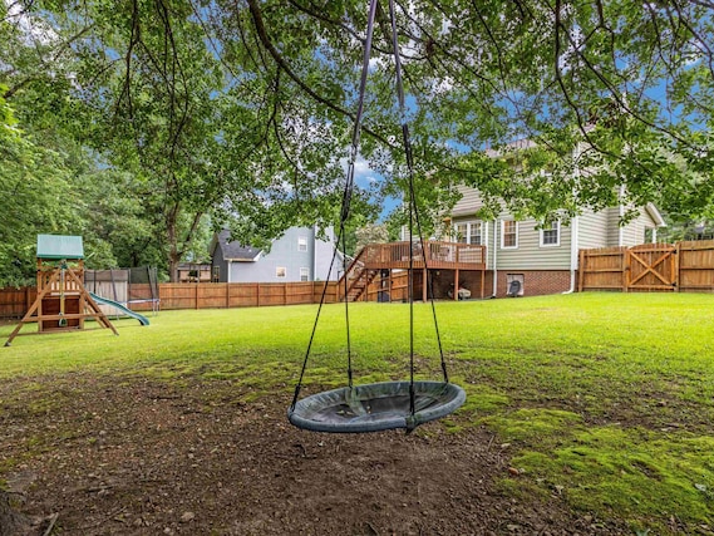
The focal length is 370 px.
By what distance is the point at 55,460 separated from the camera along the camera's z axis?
2.67 m

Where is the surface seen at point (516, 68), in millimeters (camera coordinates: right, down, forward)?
(1821, -2277, 4253)

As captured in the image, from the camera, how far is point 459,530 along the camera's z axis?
1.90m

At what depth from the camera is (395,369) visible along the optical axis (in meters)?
4.59

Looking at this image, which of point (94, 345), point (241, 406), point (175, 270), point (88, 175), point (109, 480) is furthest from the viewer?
point (175, 270)

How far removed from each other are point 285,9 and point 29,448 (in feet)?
15.5

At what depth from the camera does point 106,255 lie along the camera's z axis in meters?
16.3

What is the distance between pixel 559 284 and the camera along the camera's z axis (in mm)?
12751

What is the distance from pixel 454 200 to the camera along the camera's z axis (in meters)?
5.61

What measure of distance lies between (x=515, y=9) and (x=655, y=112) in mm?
1794

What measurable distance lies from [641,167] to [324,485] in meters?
4.22

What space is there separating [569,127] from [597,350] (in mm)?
2913

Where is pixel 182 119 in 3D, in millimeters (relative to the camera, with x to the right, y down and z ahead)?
(-2245, -1909, 4844)

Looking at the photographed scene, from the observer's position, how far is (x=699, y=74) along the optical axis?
360 cm

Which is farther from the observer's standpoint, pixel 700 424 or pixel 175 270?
pixel 175 270

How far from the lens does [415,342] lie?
599cm

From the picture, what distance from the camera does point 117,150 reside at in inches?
203

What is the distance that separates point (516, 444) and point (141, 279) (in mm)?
18722

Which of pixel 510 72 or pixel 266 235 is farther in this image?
pixel 266 235

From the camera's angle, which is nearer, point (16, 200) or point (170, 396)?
point (170, 396)

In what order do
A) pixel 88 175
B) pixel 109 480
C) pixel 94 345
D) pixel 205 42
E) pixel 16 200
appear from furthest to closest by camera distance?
pixel 88 175, pixel 16 200, pixel 94 345, pixel 205 42, pixel 109 480

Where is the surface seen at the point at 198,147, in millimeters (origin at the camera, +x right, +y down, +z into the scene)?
(-2279, -1740, 5423)

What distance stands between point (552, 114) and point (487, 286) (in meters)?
11.0
